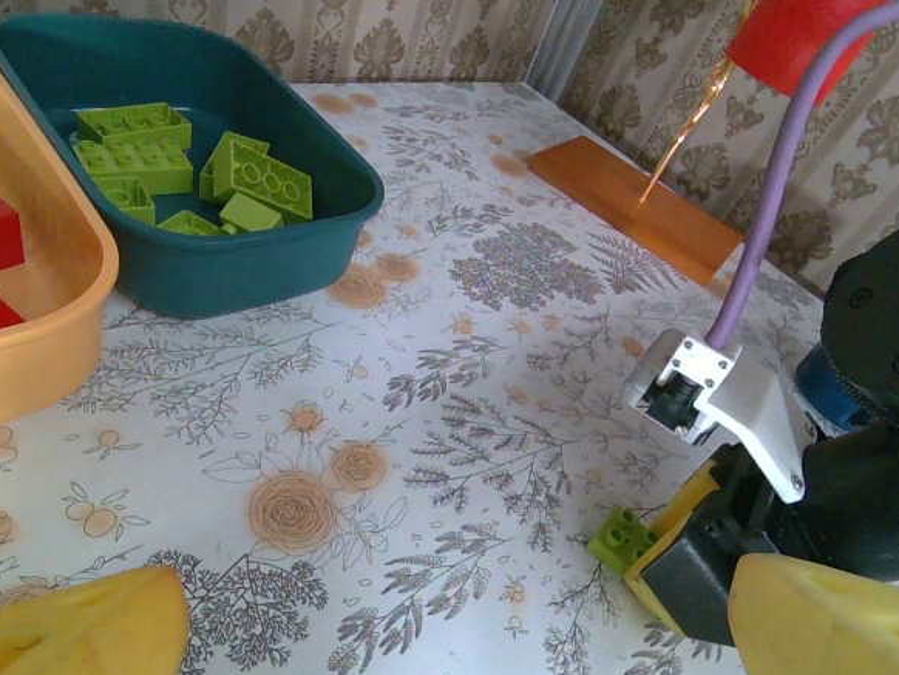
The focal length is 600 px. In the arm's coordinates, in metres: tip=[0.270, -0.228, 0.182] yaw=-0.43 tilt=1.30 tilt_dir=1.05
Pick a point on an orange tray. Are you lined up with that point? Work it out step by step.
Orange tray: pixel (13, 371)
Going straight down, the gripper lands: below the image
Gap right in the image ≈ -0.140 m
Gap up in the image ≈ 0.122 m
Image right, in the arm's axes = (cos(yaw), sin(yaw)) = (cos(-0.43), sin(-0.43)) = (0.909, -0.417)
Image up, in the arm's axes = (-sin(yaw), cos(yaw)) = (0.417, 0.909)
Move = gap right · image right + gap up · image up = -0.140 · (0.909, -0.417) + 0.122 · (0.417, 0.909) = (-0.076, 0.169) m
Goal = tip + move = (0.270, -0.228) + (-0.076, 0.169) = (0.194, -0.059) m
Distance to move = √((-0.076)² + 0.169²) = 0.185 m
Lined up (within 0.02 m)? 0.185 ≥ 0.02, so no
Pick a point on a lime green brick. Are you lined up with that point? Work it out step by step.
Lime green brick: pixel (153, 122)
Going straight down, the gripper lands: below the image
Gap right in the image ≈ -0.172 m
Gap up in the image ≈ 0.367 m
Image right, in the arm's axes = (cos(yaw), sin(yaw)) = (cos(-0.43), sin(-0.43)) = (0.909, -0.417)
Image up, in the arm's axes = (-sin(yaw), cos(yaw)) = (0.417, 0.909)
Move = gap right · image right + gap up · image up = -0.172 · (0.909, -0.417) + 0.367 · (0.417, 0.909) = (-0.003, 0.405) m
Goal = tip + move = (0.270, -0.228) + (-0.003, 0.405) = (0.267, 0.177) m
Distance to move = √((-0.003)² + 0.405²) = 0.405 m
Lined up (within 0.02 m)? 0.405 ≥ 0.02, so no
